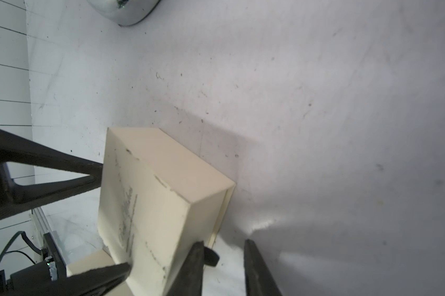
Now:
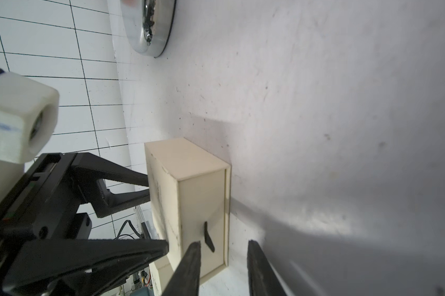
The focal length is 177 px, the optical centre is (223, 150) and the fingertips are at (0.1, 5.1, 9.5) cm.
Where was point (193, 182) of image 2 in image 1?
[202, 204]
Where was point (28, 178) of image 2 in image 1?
out of view
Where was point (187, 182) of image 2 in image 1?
[198, 204]
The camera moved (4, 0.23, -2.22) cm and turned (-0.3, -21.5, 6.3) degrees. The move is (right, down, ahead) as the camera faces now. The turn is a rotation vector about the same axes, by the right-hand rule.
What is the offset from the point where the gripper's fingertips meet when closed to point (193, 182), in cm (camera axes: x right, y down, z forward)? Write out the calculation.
Match in image 1: (202, 204)
Lens distortion: small
Corrected for the turn = (202, 204) rotated by (0.3, 21.5, -6.3) degrees = (276, 203)
Shift in x = 276 − 193 = 83 px
Pixels from centre = 276 − 223 = 53 px
Depth = (focal length × move right − pixels from centre × move ahead) ÷ shift = (177 × 4 − 53 × (-2.22)) ÷ 83 = (708 − (-117.66)) ÷ 83 = 825.66 ÷ 83 = 9.9 cm
Right of the camera = (x − centre x) × depth ÷ focal length = (193 − 223) × 9.9 ÷ 177 = -1.7 cm
Down from the camera = (y − centre y) × depth ÷ focal length = (182 − 150) × 9.9 ÷ 177 = 1.8 cm
From the fingertips = (right, down, depth) − fingertips = (-1.7, 1.8, 9.9) − (0.1, 5.1, 9.5) = (-1.8, -3.3, 0.4) cm
If I closed now, would that point be between the fingertips? no
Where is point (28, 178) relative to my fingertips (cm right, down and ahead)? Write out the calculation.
Match in image 1: out of view, so can't triangulate
Estimated depth ≈ 12.7 cm
Right of the camera = (x − centre x) × depth ÷ focal length = (28 − 223) × 12.7 ÷ 177 = -14.0 cm
Down from the camera = (y − centre y) × depth ÷ focal length = (178 − 150) × 12.7 ÷ 177 = 2.0 cm
From the fingertips = (right, down, depth) − fingertips = (-14.0, 2.0, 12.7) − (0.1, 5.1, 9.5) = (-14.1, -3.1, 3.2) cm
If I closed now, would that point be between the fingertips? no
